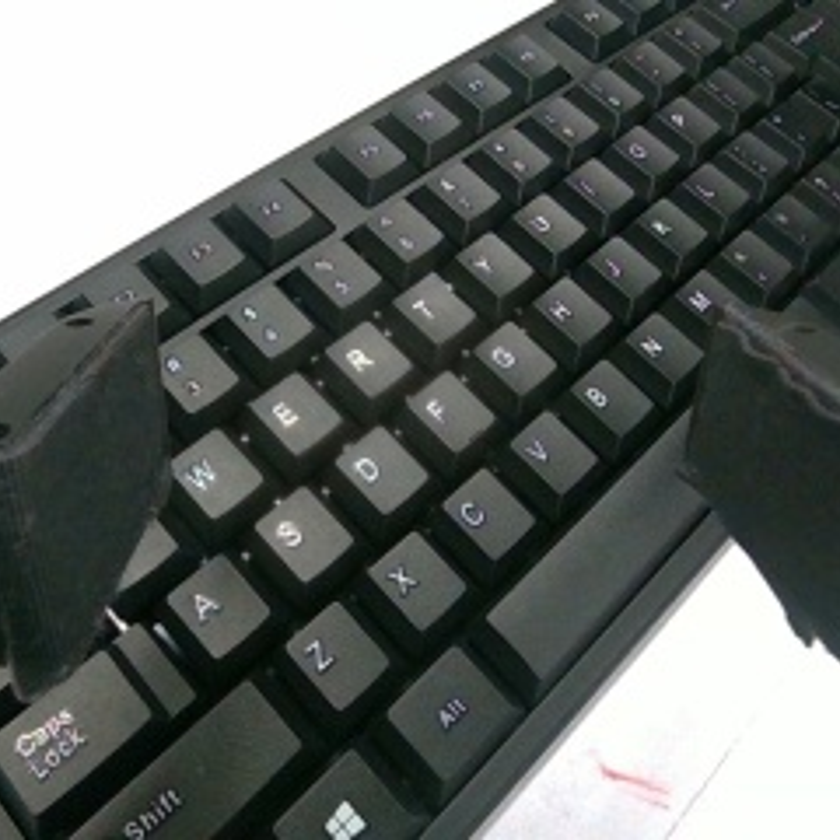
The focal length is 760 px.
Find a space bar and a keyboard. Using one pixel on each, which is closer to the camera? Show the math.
Space bar: pixel (572, 593), depth: about 13.7 cm
Keyboard: pixel (442, 292), depth: about 16.1 cm
Comparison: 13.7 < 16.1
Closer: space bar
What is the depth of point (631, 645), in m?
0.139
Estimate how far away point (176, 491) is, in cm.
13.5
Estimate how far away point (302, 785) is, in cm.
12.0
